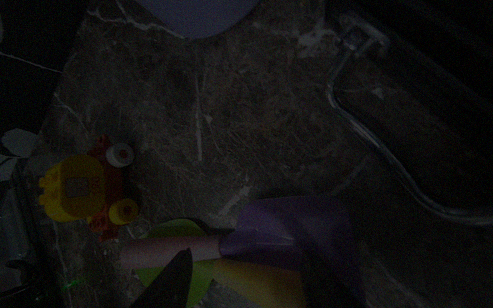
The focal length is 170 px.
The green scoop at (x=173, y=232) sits 17.9cm from the camera.
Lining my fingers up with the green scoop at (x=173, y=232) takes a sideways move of 7.5cm left.
